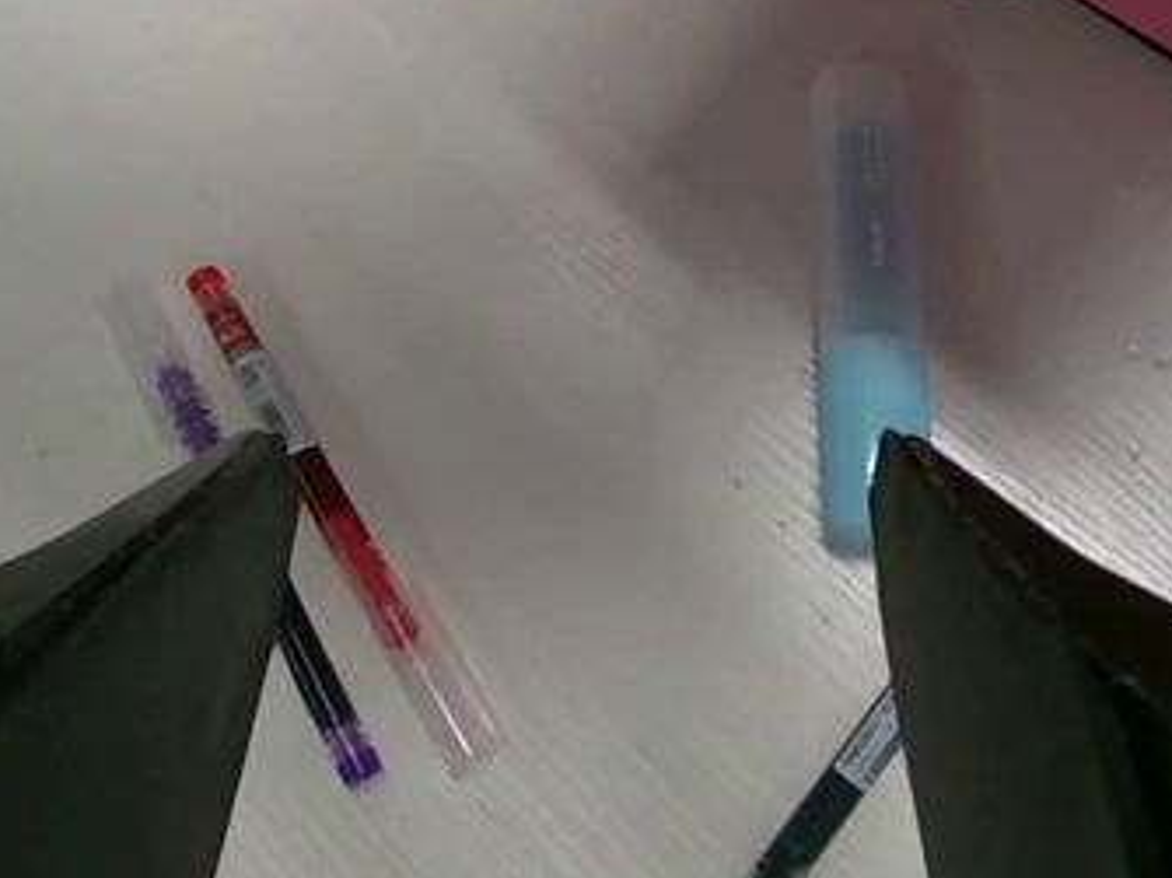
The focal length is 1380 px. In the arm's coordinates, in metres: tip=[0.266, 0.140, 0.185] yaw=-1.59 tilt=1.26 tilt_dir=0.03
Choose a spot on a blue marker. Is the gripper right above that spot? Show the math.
Blue marker: at (872, 379)
Where the gripper would land: (708, 663)
Error right in the picture ≈ 0.039 m
Error up in the picture ≈ 0.060 m
Picture right, in the arm's axes = (cos(yaw), sin(yaw)) = (cos(-1.59), sin(-1.59)) = (-0.019, -1.000)
Picture up, in the arm's axes = (-sin(yaw), cos(yaw)) = (1.000, -0.019)
Move = error right * picture right + error up * picture up = 0.039 * (-0.019, -1.000) + 0.060 * (1.000, -0.019) = (0.059, -0.040) m
Goal = tip + move = (0.266, 0.140) + (0.059, -0.040) = (0.325, 0.100) m
Length of the move = sqrt(0.059^2 + (-0.040)^2) = 0.071 m
Lined up (within 0.02 m)? 0.071 >= 0.02, so no
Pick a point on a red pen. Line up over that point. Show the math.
Red pen: at (453, 711)
Where the gripper would land: (708, 663)
Error right in the picture ≈ -0.058 m
Error up in the picture ≈ -0.011 m
Picture right, in the arm's axes = (cos(yaw), sin(yaw)) = (cos(-1.59), sin(-1.59)) = (-0.019, -1.000)
Picture up, in the arm's axes = (-sin(yaw), cos(yaw)) = (1.000, -0.019)
Move = error right * picture right + error up * picture up = -0.058 * (-0.019, -1.000) + (-0.011) * (1.000, -0.019) = (-0.010, 0.058) m
Goal = tip + move = (0.266, 0.140) + (-0.010, 0.058) = (0.256, 0.198) m
Length of the move = sqrt((-0.010)^2 + 0.058^2) = 0.059 m
Lined up to begin with (within 0.02 m)? 0.059 >= 0.02, so no
